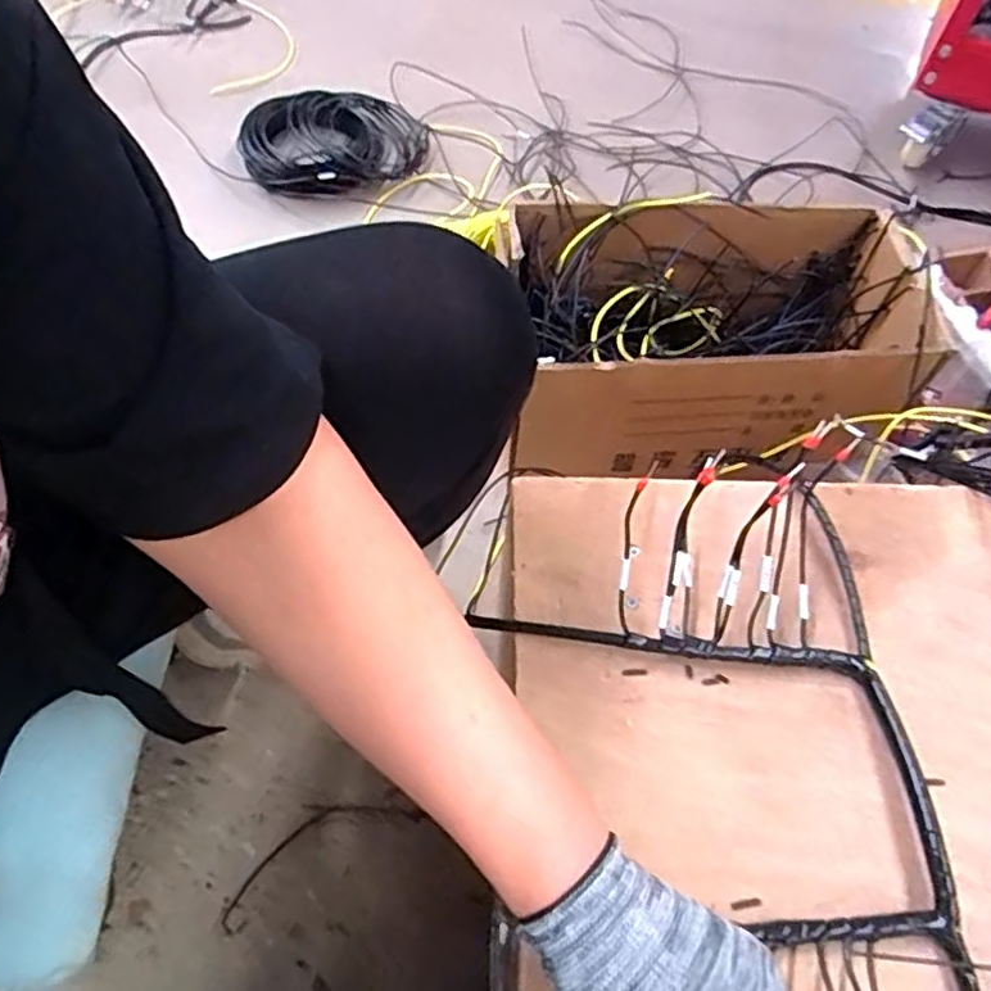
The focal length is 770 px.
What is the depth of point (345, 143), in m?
1.100
